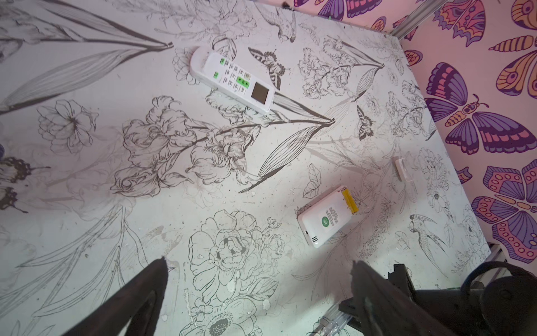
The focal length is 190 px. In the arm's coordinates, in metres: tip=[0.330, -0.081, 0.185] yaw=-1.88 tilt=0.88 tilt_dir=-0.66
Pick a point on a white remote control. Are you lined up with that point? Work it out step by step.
White remote control: pixel (213, 69)
Spot straight below the gripper: (203, 251)
Offset right in the picture ≈ -0.011 m (measured in the arm's xy plane; from this camera angle, the point appears right of the landing spot)
Offset up in the picture ≈ 0.255 m
Picture right, in the arm's axes = (cos(yaw), sin(yaw)) = (cos(-1.88), sin(-1.88)) = (-0.304, -0.953)
Picture up, in the arm's axes = (-sin(yaw), cos(yaw)) = (0.953, -0.304)
Move = offset right × picture right + offset up × picture up = -0.011 × (-0.304, -0.953) + 0.255 × (0.953, -0.304) = (0.246, -0.067) m
Goal = tip + move = (0.330, -0.081) + (0.246, -0.067) = (0.576, -0.148) m
Distance to move = √(0.246² + (-0.067)²) = 0.255 m
Lined up (within 0.02 m)? 0.255 ≥ 0.02, so no
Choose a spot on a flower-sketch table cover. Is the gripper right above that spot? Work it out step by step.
Flower-sketch table cover: pixel (144, 169)
Spot straight below the gripper: (203, 251)
Offset right in the picture ≈ -0.082 m
Offset up in the picture ≈ 0.093 m
Picture right, in the arm's axes = (cos(yaw), sin(yaw)) = (cos(-1.88), sin(-1.88)) = (-0.304, -0.953)
Picture up, in the arm's axes = (-sin(yaw), cos(yaw)) = (0.953, -0.304)
Move = offset right × picture right + offset up × picture up = -0.082 × (-0.304, -0.953) + 0.093 × (0.953, -0.304) = (0.114, 0.050) m
Goal = tip + move = (0.330, -0.081) + (0.114, 0.050) = (0.444, -0.031) m
Distance to move = √(0.114² + 0.050²) = 0.124 m
Lined up (within 0.02 m)? 0.124 ≥ 0.02, so no
